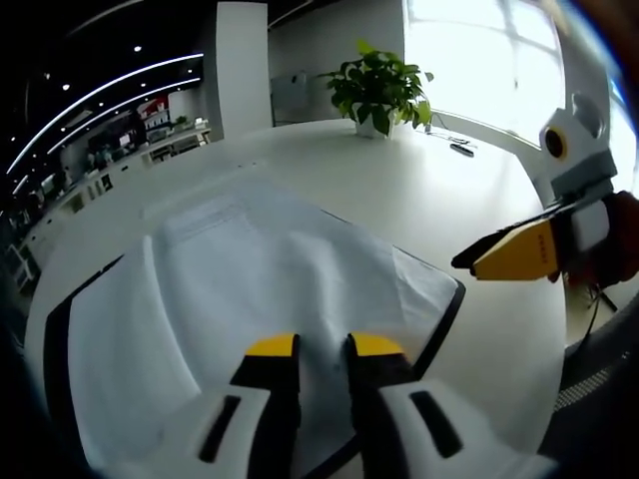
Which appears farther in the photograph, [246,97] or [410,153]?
[246,97]

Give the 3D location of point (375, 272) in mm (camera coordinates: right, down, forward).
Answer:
(41, 26, 158)

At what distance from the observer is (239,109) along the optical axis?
2.163m

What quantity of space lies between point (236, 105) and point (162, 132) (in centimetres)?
238.2

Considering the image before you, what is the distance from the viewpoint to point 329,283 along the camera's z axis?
0.503 ft

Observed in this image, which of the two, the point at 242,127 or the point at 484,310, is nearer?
the point at 484,310

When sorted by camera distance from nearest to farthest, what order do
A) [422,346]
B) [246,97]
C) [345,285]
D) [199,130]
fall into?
[422,346] → [345,285] → [199,130] → [246,97]

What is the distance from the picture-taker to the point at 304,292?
148mm

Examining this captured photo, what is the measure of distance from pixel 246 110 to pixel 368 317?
2.919 meters

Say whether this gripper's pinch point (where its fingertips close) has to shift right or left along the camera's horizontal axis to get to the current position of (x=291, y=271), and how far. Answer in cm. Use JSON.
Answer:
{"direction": "left", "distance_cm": 2.8}

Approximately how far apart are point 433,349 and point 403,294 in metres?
0.046

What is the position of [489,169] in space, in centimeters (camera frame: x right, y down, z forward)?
(51.6, -21.7, 46.8)

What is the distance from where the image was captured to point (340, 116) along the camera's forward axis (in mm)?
2447

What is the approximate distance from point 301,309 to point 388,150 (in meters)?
0.517

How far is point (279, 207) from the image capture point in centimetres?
25.7

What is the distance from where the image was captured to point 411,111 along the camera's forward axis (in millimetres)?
585

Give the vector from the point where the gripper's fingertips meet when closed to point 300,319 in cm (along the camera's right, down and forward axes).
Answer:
(-1.8, -0.6, 1.4)

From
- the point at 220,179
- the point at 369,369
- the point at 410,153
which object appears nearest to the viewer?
the point at 369,369

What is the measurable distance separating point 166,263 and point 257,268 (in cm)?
10.2

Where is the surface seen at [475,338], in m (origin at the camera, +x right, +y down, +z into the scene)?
(0.115, 0.074, 0.113)

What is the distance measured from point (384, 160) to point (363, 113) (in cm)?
25.9

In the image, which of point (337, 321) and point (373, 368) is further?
point (337, 321)

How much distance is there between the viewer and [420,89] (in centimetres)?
52.2

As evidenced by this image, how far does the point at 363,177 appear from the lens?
0.346m

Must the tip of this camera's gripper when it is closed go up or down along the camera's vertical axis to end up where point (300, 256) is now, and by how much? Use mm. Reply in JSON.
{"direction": "up", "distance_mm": 44}

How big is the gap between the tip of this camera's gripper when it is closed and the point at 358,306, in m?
0.032

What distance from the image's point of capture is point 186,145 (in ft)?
9.817
